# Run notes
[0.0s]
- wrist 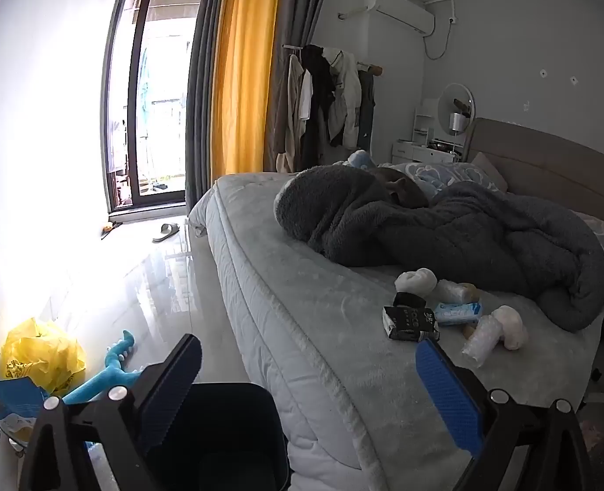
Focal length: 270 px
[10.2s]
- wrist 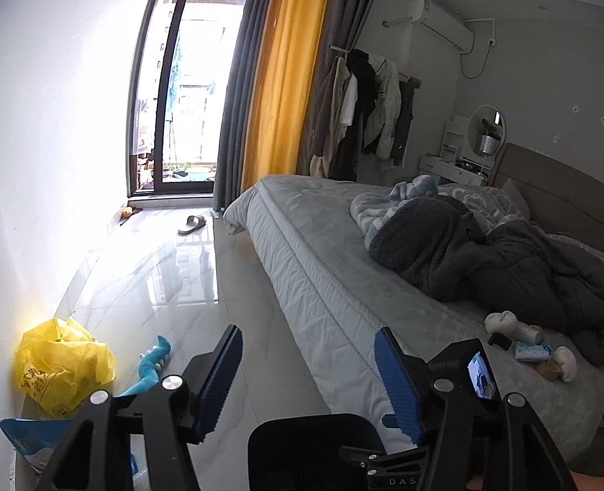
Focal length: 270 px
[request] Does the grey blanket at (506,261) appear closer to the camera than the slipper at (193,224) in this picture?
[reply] Yes
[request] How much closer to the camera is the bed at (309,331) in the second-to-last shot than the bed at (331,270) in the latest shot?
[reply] 0.24 m
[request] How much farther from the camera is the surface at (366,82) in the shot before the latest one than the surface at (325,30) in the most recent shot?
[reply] 0.32 m
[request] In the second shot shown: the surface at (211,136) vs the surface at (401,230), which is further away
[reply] The surface at (211,136)
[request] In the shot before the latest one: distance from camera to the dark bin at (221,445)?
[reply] Approximately 0.46 m
